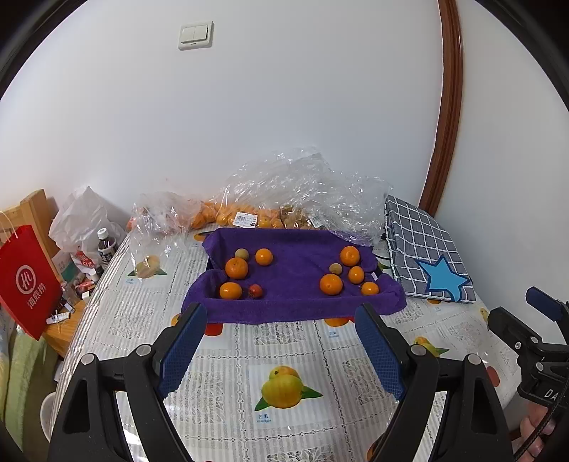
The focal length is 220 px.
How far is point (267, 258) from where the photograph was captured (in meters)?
0.426

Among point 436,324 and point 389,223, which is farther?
point 389,223

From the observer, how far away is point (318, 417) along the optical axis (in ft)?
0.682

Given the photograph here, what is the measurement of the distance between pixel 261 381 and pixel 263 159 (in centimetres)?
48.4

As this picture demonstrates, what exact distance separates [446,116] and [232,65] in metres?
0.694

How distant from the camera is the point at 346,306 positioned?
1.115 feet

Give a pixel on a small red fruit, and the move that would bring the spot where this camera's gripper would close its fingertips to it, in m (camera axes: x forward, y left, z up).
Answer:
(255, 290), offset (0.223, 0.042, -0.038)

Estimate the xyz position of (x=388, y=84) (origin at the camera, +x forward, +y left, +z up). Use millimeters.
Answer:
(467, -325, 490)

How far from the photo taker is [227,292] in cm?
33.9

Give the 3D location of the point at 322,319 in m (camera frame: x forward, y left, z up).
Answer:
(0.344, -0.069, -0.121)

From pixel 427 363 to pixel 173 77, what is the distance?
688 millimetres

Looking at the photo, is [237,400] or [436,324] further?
[436,324]

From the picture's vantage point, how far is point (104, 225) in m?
0.462

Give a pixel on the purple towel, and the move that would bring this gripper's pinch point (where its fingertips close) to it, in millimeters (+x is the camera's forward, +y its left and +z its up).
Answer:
(292,284), offset (268, -21, -36)

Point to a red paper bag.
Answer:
[28,281]

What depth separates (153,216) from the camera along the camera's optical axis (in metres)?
0.436

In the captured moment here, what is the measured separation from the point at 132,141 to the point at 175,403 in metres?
0.643

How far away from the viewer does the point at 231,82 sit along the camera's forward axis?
17.32 inches

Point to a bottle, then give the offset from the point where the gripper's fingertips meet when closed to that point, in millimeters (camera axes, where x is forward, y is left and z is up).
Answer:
[106,245], offset (298, 447, 36)

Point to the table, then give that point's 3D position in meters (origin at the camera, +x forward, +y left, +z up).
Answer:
(285, 355), at (0.285, -0.006, -0.156)

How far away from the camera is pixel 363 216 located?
0.509 metres
